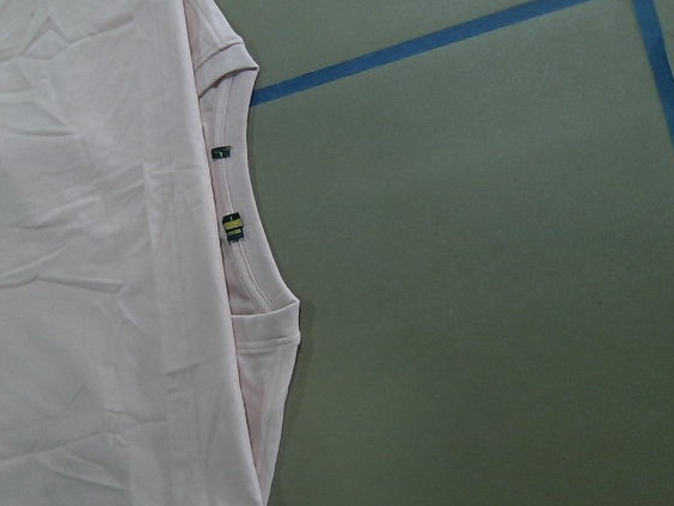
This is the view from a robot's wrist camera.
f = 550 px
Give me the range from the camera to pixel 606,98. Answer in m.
approx. 0.295 metres
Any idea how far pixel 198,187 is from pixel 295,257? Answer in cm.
approx. 8.0 centimetres
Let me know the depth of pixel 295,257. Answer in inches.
approx. 13.2 inches
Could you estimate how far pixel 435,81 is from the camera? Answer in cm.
approx. 32.3 centimetres
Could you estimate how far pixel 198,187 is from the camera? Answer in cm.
approx. 35.5 centimetres
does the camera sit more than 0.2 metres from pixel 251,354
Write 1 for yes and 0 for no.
1
